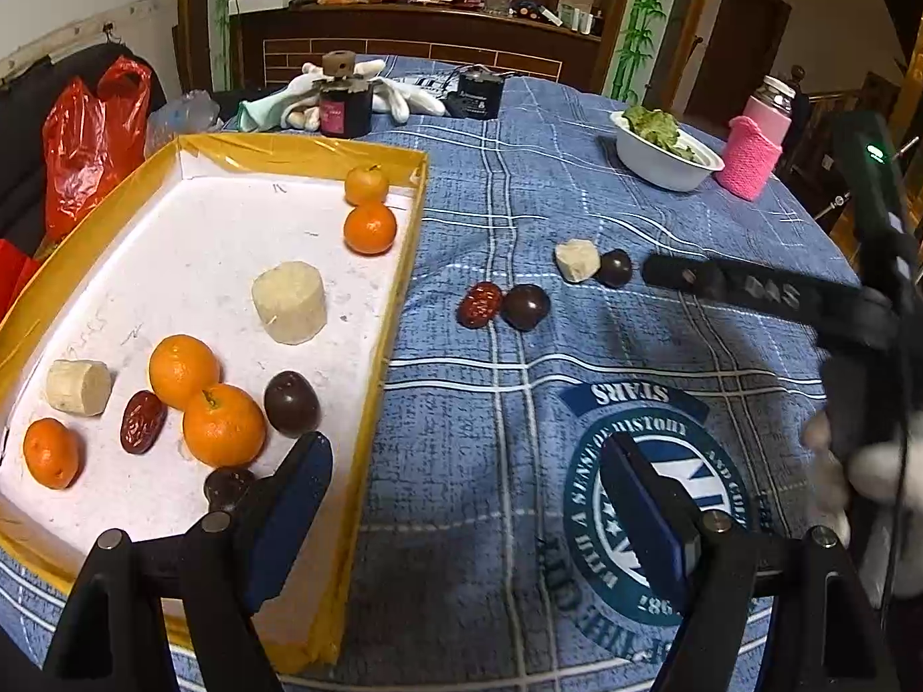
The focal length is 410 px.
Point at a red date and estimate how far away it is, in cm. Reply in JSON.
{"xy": [479, 303], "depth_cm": 22.8}
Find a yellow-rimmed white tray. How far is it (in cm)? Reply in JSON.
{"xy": [293, 153], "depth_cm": 28.9}
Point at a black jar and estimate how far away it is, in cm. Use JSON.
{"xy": [344, 106], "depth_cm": 35.8}
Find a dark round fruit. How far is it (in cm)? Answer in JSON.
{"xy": [525, 307], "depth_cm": 23.0}
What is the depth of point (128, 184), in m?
0.218
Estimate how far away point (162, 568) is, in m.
0.055
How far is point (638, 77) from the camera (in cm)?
117.0
